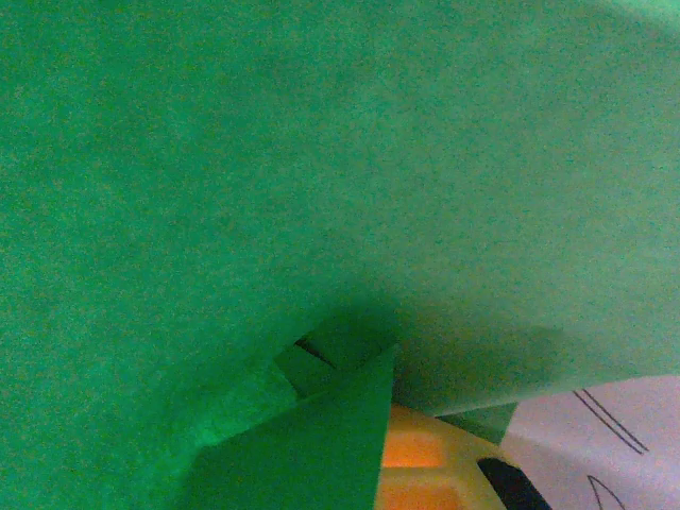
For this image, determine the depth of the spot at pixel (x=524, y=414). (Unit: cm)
6.8
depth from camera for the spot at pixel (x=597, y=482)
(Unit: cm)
6.3
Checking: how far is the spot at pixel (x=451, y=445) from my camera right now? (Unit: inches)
2.6
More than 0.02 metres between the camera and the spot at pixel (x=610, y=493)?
Yes
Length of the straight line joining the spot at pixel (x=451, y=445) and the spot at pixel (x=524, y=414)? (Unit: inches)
0.5
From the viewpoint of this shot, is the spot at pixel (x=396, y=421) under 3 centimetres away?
No
